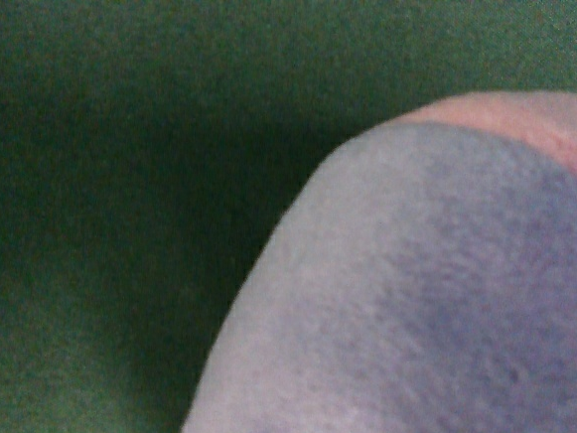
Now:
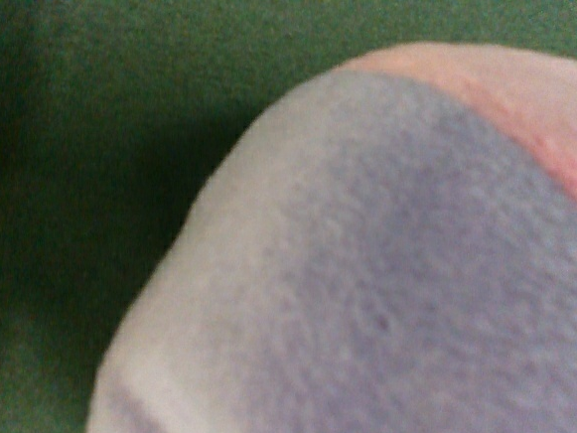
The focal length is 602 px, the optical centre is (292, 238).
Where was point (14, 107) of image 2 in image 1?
out of view
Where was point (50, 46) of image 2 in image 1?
out of view
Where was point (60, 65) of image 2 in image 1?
out of view
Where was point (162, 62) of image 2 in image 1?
out of view
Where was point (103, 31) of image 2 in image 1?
out of view
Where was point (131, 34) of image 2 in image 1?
out of view
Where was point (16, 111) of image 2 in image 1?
out of view
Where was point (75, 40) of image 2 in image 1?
out of view
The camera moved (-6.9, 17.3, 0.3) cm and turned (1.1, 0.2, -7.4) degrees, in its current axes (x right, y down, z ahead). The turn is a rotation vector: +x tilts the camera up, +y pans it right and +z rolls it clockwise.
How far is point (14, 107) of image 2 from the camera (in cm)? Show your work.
Match in image 1: out of view, so can't triangulate
Depth ≈ 15.2 cm
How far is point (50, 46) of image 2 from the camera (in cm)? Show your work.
Match in image 1: out of view, so can't triangulate
Depth ≈ 15.2 cm
